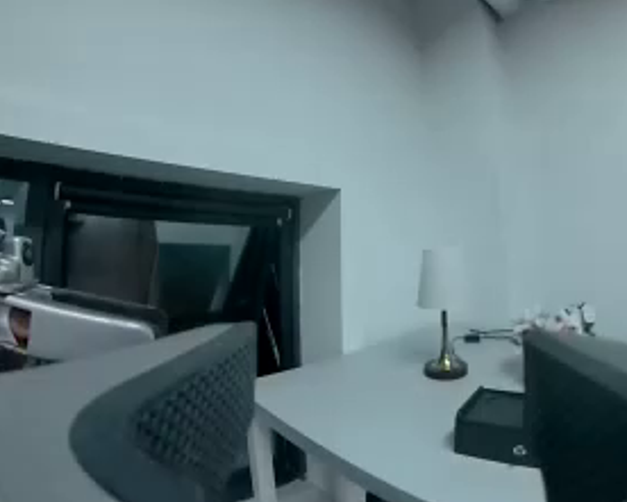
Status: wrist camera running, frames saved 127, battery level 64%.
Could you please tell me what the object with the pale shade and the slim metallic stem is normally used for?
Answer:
It is a lamp, which is normally used to give light.
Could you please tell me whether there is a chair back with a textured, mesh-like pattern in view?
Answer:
Yes, there is a chair back with a textured, mesh-like pattern in view.
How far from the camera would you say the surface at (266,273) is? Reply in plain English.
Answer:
The depth is 154.5 centimeters.
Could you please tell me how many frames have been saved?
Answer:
127 frames have been saved.
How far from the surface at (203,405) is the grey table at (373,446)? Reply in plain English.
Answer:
Looks like 67.5 centimeters.
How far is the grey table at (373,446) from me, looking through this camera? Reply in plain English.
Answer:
Roughly 64.5 centimeters.
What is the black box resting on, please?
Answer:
On the pale table
